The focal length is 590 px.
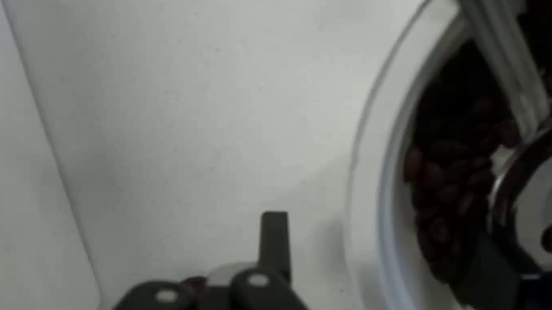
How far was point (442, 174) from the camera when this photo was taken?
0.573ft

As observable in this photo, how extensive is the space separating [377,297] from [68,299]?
92 mm

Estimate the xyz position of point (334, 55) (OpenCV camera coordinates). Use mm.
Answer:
(17, -29, 178)

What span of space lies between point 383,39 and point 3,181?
11.3cm

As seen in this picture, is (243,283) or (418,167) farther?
(418,167)

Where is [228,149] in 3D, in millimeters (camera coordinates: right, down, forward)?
(-15, -2, 186)

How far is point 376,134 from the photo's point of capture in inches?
5.16

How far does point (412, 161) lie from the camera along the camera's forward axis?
0.173 metres

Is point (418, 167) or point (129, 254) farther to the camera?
point (129, 254)

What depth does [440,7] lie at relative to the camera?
123 mm

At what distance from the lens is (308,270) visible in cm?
19.6

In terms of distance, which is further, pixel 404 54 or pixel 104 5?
pixel 104 5

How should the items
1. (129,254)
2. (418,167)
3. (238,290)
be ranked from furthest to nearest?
(129,254), (418,167), (238,290)

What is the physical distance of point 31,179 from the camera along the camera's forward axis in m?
0.167

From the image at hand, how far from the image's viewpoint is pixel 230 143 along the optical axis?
0.185m

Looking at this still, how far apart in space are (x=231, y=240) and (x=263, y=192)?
0.78 inches

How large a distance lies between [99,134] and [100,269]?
0.046 m

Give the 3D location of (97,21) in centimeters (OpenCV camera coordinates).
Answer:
(-5.3, -3.9, 17.6)

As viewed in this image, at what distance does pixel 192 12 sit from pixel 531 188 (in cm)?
10.7

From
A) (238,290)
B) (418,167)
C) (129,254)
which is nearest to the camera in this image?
(238,290)

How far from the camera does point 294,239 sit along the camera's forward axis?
193 mm

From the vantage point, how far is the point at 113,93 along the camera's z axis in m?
0.181

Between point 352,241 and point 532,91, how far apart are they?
0.053m
